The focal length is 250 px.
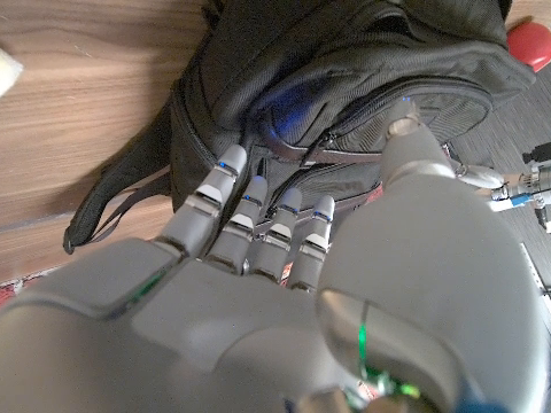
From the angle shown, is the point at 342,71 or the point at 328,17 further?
the point at 342,71

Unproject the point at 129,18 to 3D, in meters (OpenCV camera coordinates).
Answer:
(-0.115, -0.138, 0.218)

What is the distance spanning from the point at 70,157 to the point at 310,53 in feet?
1.055

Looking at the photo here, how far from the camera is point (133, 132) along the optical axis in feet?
1.096

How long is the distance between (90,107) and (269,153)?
191 mm

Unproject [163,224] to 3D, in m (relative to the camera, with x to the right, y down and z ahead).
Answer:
(-0.267, 0.041, 0.637)

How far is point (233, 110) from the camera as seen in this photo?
201 millimetres

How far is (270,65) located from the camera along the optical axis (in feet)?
0.563

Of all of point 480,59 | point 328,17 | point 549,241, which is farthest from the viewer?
point 549,241

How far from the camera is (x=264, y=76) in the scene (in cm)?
17.7

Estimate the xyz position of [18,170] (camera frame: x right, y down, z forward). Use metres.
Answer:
(-0.297, -0.038, 0.323)

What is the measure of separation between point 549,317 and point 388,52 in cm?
254.0

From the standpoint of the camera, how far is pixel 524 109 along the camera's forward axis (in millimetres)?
1606

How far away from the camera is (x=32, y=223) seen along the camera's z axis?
1.425 feet

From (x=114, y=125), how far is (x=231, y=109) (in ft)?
0.623

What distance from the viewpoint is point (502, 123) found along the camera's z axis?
1714 millimetres

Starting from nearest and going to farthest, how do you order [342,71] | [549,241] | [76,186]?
[342,71], [76,186], [549,241]

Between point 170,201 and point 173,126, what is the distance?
0.320 meters

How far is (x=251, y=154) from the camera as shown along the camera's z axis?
245 mm

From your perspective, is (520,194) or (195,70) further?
(520,194)

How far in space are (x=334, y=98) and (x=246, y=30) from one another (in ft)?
0.240

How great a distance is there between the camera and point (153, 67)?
0.263m

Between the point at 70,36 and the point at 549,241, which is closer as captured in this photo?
the point at 70,36
